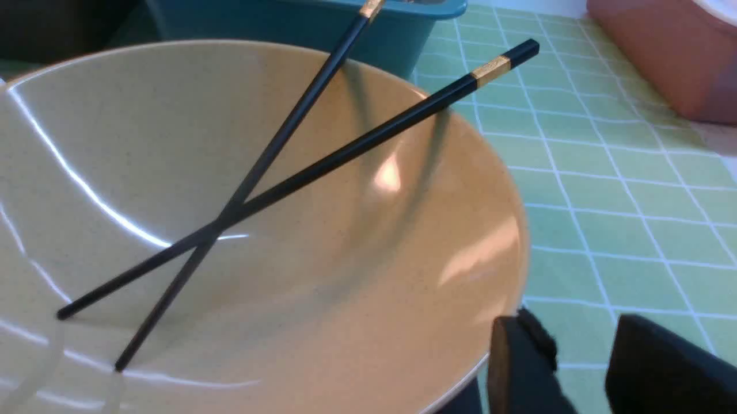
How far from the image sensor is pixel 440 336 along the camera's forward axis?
18.1 centimetres

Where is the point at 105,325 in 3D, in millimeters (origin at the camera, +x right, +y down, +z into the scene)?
(-104, 45, 209)

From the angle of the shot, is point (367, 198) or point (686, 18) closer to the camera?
point (367, 198)

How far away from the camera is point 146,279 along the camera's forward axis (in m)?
0.231

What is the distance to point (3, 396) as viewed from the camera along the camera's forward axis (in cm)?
16.0

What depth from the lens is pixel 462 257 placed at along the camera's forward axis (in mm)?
207

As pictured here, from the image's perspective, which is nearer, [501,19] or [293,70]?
[293,70]

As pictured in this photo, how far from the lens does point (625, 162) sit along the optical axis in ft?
1.224

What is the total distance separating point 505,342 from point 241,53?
0.669ft

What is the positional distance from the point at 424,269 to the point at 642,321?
110mm

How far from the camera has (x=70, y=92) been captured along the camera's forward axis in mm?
225

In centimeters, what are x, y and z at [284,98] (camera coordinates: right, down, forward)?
(-4.2, -5.8, 26.3)

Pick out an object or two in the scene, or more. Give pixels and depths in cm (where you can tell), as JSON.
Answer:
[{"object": "chopsticks", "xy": [322, 166]}, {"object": "green table", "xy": [604, 201], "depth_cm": 33.8}]

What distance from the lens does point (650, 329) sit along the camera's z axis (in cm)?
10.9

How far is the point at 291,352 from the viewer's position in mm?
214

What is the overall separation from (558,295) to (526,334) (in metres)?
0.183

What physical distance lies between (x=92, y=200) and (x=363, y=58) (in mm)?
182

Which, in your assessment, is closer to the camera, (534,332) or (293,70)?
(534,332)
